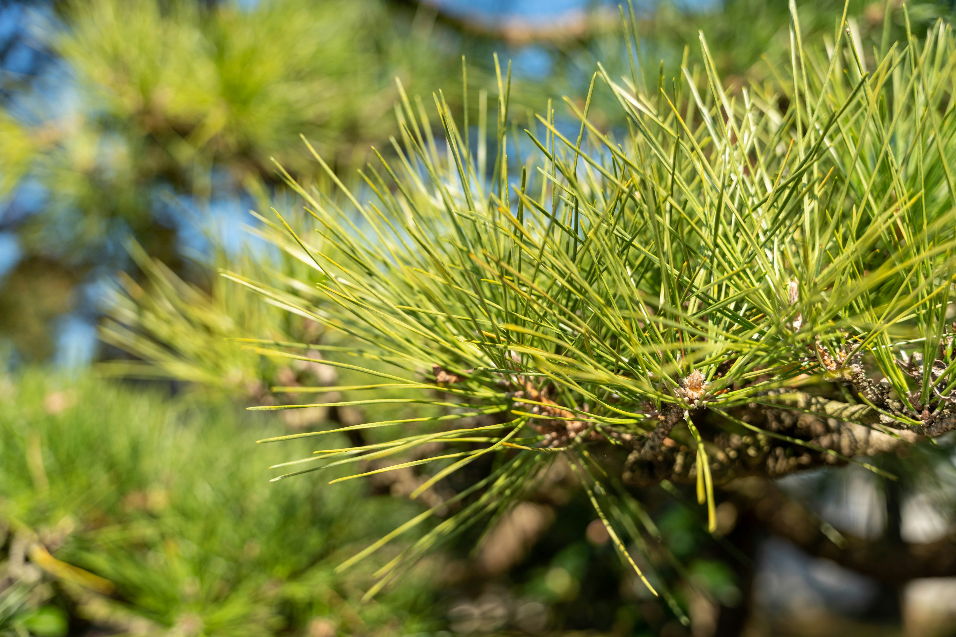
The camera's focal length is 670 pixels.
Distance (the spot at pixel (926, 419), the brown branch located at (772, 440)): 5 cm
more distant of the spot at pixel (926, 419) / the brown branch located at (772, 440): the brown branch located at (772, 440)
farther of the spot at pixel (758, 462) and the spot at pixel (930, 413): the spot at pixel (758, 462)
depth reading for the spot at pixel (953, 402): 14 cm
distance the spot at pixel (930, 413) to the spot at pixel (758, 462): 5 cm
